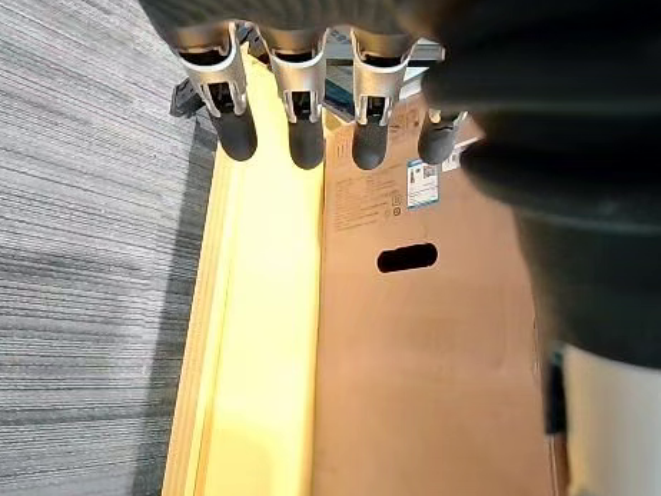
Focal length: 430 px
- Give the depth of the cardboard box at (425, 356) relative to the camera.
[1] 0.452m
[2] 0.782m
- [1]
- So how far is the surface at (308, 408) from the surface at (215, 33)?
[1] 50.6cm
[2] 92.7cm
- [1]
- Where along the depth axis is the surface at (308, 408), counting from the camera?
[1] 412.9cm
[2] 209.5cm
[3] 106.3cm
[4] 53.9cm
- [4]
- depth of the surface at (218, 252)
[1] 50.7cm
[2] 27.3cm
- [1]
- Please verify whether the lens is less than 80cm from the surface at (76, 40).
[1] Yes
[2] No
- [1]
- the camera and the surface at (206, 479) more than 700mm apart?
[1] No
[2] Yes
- [1]
